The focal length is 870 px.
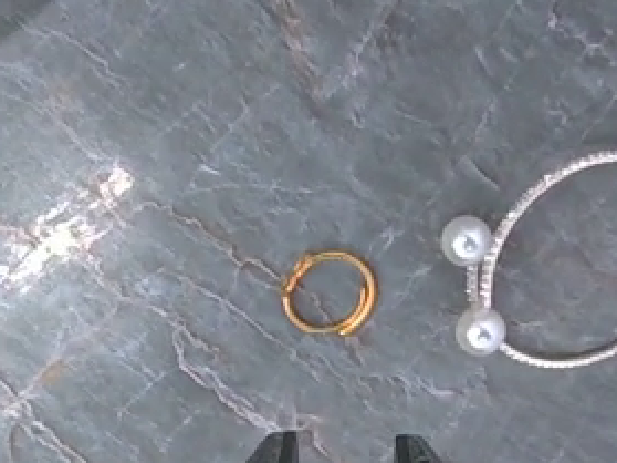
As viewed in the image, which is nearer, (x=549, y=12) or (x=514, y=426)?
(x=549, y=12)

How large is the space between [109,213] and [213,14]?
0.048 m

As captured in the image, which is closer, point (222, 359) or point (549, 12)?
point (549, 12)

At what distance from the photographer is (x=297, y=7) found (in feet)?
0.597

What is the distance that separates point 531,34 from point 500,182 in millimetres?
33

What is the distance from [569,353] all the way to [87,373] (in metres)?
0.120

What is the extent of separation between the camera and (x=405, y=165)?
0.195 meters

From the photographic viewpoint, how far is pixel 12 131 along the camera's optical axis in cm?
18.5

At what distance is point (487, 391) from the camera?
0.714 feet

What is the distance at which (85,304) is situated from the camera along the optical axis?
0.656ft

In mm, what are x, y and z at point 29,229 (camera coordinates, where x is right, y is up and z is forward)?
(-60, 0, 193)

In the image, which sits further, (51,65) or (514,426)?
(514,426)

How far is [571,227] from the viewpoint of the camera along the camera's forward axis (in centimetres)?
20.4

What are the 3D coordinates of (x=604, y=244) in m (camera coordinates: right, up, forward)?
(0.072, -0.003, 0.207)

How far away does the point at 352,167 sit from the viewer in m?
0.195

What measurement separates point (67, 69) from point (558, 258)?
0.118 metres

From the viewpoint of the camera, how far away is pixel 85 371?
0.206 metres

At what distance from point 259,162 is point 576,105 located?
0.234 ft

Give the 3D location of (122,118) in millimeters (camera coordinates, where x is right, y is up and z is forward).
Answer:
(-38, 23, 186)

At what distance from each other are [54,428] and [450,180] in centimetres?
11.2

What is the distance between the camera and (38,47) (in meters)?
0.180
